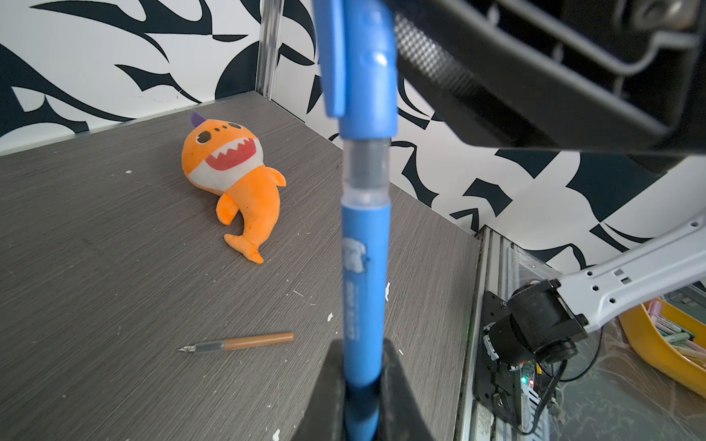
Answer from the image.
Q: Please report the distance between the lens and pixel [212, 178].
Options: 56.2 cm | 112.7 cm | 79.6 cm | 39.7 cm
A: 39.7 cm
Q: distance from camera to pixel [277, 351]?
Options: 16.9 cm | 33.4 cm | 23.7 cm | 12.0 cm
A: 33.4 cm
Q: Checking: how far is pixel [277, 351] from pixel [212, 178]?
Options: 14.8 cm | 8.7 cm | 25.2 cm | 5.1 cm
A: 25.2 cm
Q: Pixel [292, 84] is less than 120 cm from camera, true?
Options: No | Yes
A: Yes
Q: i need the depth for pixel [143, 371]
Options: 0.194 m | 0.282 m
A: 0.282 m
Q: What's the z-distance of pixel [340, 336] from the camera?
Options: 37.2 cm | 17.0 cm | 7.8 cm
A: 37.2 cm
